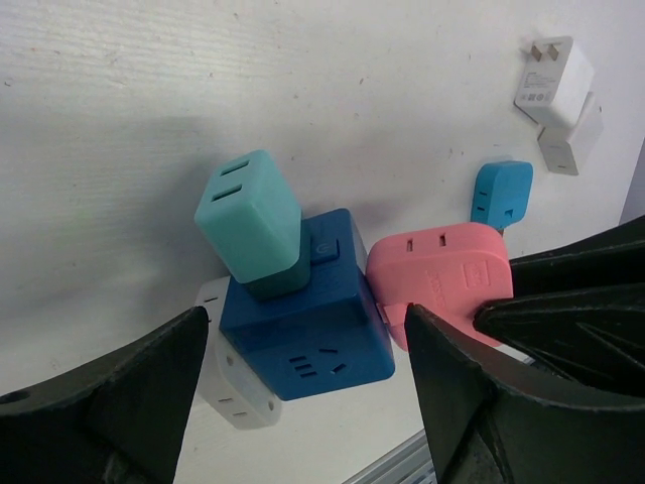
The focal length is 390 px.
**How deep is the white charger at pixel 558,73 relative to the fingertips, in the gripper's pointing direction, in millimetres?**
Approx. 213 millimetres

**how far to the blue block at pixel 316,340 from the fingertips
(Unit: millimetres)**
Approx. 16 millimetres

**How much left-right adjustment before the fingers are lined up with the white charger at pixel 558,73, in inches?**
Right 7.3 inches

